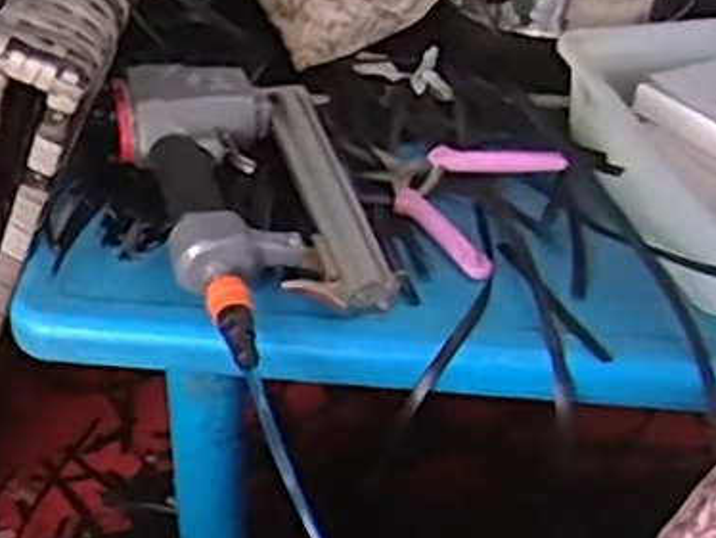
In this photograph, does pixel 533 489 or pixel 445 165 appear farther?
pixel 533 489

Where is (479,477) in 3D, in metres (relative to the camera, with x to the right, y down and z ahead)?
(0.139, 0.243, 1.288)

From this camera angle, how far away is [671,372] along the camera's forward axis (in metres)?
0.710

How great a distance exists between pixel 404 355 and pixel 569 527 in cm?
69.9

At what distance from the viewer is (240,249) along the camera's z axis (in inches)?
28.01

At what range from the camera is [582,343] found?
2.346 ft

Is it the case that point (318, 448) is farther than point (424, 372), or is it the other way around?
point (318, 448)

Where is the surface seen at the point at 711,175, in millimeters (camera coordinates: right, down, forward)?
(247, -64, 828)

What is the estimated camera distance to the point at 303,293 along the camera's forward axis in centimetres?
71.4

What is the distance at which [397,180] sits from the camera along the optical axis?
833mm

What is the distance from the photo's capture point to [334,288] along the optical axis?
716 millimetres

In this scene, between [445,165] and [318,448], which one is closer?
[445,165]

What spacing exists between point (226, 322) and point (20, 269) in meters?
0.170

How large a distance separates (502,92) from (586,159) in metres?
0.119

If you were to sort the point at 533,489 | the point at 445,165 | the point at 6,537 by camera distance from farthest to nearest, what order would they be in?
the point at 533,489 → the point at 6,537 → the point at 445,165

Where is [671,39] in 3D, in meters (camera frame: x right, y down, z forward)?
(0.234, -0.172, 0.893)

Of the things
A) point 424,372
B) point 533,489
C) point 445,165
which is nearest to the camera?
point 424,372

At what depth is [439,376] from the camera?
2.326 ft

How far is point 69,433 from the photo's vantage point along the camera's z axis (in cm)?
125.1

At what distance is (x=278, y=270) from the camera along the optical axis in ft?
2.419

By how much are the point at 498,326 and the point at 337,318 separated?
104 millimetres

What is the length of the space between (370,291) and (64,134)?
218 millimetres

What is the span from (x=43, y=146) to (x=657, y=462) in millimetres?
847
